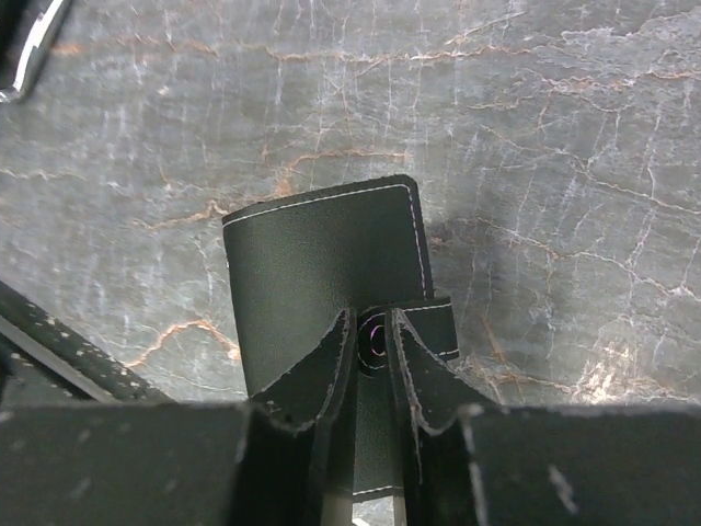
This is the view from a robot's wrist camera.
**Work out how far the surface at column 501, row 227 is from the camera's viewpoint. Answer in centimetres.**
20.7 cm

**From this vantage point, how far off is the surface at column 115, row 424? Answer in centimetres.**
3.4 cm

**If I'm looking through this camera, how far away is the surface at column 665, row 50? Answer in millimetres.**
185 mm

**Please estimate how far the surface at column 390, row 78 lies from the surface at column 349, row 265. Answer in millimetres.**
120 mm

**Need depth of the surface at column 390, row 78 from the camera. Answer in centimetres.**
23.1 cm

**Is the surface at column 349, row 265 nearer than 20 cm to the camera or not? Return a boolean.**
true

